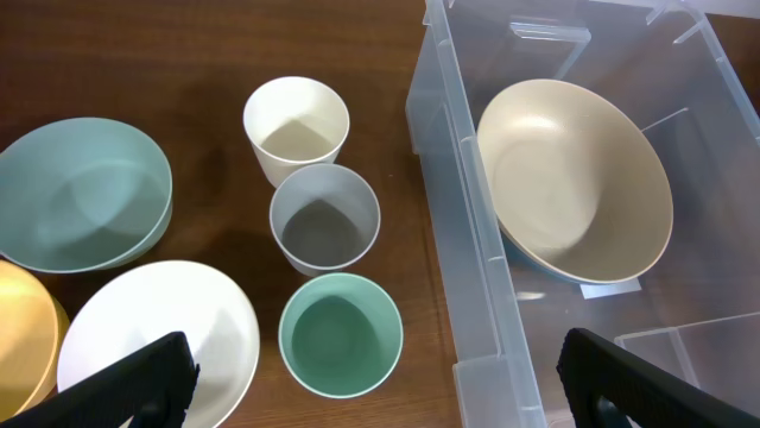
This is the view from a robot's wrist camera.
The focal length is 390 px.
For a person standing where the camera is and facing the same way, which hand, right or left, is farther from the teal bowl at (x=86, y=172)?
Answer:
Right.
Is the statement 'the white cup at (x=297, y=123) is to the right of the gripper, as the camera sees it' false or true?
Answer:
False.
